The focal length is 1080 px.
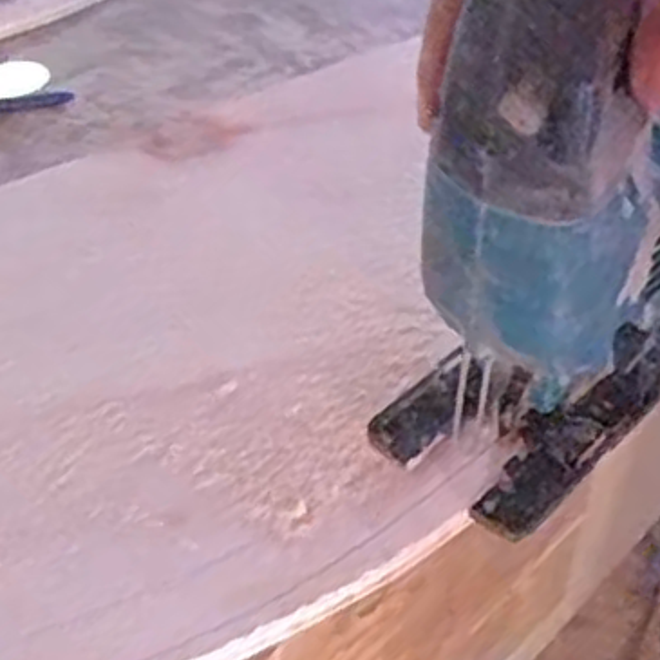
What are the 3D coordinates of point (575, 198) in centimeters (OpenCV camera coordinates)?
(6.6, -3.6, 28.7)

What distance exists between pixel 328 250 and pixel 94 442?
139mm

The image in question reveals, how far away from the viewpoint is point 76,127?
0.566 meters

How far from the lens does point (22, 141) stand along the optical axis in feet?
1.819

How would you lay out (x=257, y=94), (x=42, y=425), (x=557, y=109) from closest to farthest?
(x=557, y=109) < (x=42, y=425) < (x=257, y=94)

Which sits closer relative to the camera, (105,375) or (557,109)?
(557,109)

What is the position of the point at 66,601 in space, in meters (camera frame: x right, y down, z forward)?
(-0.080, 0.082, 0.335)

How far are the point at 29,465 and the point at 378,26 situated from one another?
37.9cm

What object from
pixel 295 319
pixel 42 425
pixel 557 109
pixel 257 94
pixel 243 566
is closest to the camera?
pixel 557 109

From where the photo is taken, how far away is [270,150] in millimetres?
530

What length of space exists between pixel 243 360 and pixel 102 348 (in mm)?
55

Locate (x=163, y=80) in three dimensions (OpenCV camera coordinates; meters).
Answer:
(-0.094, -0.142, 0.608)

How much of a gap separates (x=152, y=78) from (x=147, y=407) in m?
0.276

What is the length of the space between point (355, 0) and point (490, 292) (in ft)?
1.393

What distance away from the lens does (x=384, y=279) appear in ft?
1.503

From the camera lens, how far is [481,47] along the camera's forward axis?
28.1 centimetres

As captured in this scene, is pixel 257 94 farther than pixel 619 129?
Yes

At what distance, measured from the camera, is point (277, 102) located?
0.574 metres

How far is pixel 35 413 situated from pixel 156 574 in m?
0.087

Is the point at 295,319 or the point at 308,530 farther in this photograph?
the point at 295,319

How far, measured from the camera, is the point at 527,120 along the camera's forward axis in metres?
0.277

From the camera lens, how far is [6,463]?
37.6 cm

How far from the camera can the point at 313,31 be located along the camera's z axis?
0.652 meters
